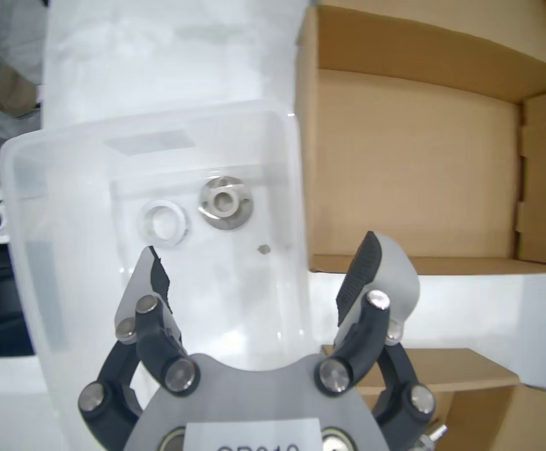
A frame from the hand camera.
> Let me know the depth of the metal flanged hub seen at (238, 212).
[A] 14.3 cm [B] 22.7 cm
[B]
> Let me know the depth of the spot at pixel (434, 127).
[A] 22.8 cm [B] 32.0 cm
[A]
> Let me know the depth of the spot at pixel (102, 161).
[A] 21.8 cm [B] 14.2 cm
[A]
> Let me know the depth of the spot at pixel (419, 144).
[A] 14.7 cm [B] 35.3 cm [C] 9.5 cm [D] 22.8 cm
[D]
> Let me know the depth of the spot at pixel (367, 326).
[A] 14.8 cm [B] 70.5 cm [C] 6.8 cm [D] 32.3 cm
[C]
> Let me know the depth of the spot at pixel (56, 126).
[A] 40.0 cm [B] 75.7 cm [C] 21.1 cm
[C]
